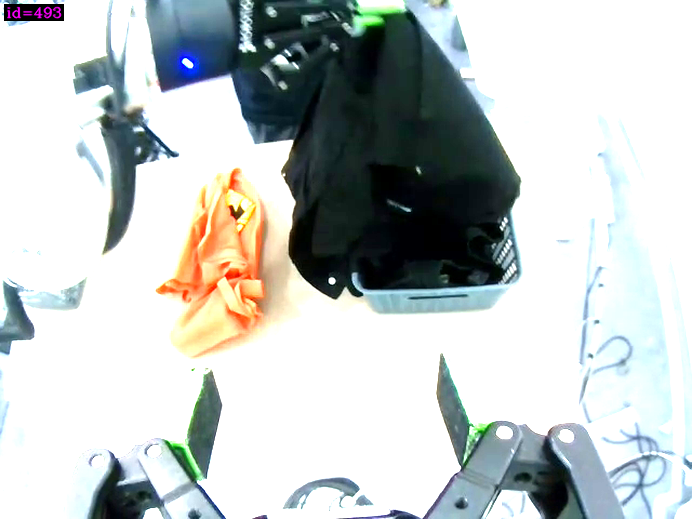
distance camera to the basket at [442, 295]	50.9 centimetres
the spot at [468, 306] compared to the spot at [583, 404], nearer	the spot at [468, 306]
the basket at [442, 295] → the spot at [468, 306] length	8.5 centimetres
